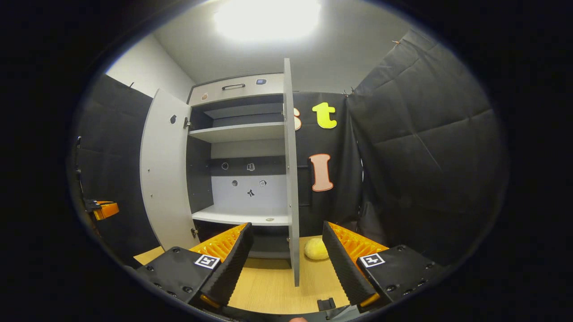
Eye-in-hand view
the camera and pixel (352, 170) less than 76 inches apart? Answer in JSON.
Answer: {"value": true}
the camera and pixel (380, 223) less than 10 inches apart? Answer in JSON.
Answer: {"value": false}
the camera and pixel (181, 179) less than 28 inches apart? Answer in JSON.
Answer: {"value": true}
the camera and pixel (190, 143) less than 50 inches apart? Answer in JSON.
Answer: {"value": true}
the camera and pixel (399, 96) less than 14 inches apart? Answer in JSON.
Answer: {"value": false}
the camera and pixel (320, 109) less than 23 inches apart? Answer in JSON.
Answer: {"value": false}
